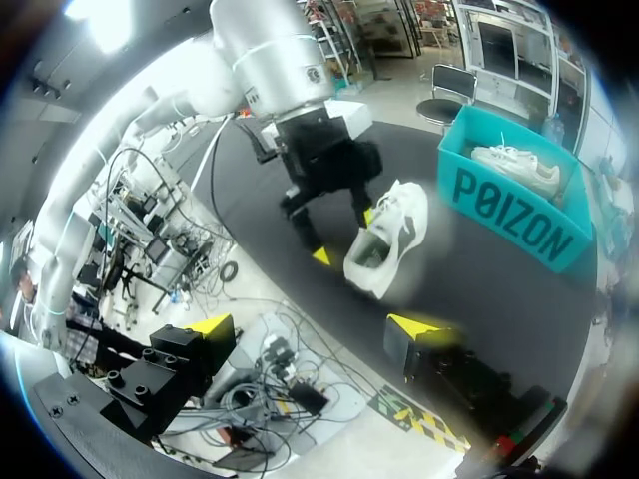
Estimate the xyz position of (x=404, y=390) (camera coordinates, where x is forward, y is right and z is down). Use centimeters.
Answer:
(28.7, 16.9, 27.1)

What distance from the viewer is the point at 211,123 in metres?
1.97

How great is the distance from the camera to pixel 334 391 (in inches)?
33.67

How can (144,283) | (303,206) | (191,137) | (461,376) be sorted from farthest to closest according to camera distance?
(144,283) → (191,137) → (303,206) → (461,376)

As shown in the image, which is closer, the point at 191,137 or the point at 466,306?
the point at 466,306

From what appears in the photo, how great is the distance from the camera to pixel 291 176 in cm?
24.2

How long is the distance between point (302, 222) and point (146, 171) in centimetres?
457.4

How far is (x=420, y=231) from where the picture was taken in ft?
1.33

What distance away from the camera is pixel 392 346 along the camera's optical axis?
0.09m

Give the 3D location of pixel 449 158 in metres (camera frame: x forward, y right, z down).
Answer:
(0.331, 0.274, -0.167)

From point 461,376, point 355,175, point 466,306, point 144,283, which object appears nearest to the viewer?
point 461,376

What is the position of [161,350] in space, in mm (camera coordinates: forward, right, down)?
(63, -64, 46)

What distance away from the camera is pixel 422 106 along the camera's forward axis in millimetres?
1023

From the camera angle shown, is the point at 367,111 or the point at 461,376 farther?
the point at 367,111

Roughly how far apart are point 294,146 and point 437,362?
8.32 inches

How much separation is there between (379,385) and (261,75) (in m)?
1.16

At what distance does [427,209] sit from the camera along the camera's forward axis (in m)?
0.45

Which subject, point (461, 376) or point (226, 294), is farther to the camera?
point (226, 294)

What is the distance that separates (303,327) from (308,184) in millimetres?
1036

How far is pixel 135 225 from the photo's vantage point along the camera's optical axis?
1.54 metres

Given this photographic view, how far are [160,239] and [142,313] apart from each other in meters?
1.26

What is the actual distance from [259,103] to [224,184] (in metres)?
0.83

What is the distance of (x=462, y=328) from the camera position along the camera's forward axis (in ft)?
0.98
